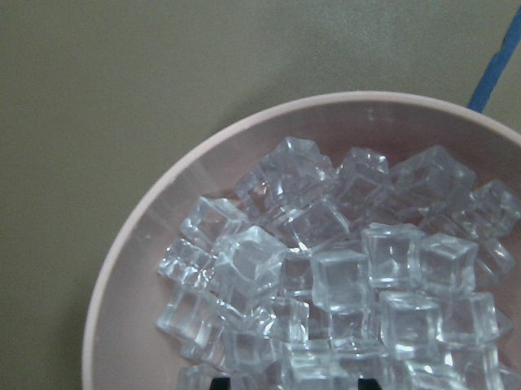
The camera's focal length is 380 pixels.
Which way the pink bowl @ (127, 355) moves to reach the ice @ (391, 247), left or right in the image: right.
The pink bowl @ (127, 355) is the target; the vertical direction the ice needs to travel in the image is down.
